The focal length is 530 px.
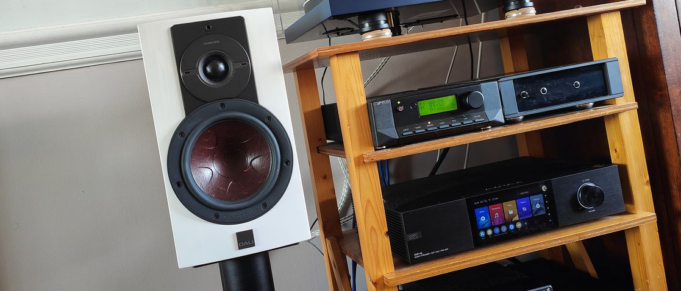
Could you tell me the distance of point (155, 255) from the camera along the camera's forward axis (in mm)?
1250

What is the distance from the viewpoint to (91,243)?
4.00 ft

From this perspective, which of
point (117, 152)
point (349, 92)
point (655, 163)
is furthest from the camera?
point (117, 152)

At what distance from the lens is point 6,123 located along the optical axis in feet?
3.85

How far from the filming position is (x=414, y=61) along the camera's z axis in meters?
1.38

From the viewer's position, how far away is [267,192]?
0.87 metres

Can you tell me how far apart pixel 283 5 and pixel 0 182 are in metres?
0.75

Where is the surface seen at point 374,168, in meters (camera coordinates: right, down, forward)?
(0.05, 0.04, 0.84)

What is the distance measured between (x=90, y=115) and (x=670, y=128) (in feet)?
3.88

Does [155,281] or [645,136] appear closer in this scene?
[645,136]

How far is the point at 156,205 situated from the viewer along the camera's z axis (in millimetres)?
1251

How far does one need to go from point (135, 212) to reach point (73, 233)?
138mm

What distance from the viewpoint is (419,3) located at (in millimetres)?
860

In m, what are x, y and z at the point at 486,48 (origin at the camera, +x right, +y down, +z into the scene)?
(0.39, -0.26, 1.41)

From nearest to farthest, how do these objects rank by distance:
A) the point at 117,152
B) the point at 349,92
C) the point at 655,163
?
the point at 349,92, the point at 655,163, the point at 117,152

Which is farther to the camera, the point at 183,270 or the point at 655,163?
the point at 183,270

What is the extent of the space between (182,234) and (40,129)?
0.56 metres

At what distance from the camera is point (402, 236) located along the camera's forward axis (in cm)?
87

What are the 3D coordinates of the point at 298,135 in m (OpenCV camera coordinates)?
(-0.11, -0.03, 1.34)

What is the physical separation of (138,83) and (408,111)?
2.29 feet

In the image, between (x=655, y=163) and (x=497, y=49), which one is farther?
(x=497, y=49)

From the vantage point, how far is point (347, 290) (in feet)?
3.40

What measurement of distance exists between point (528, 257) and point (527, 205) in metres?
0.60
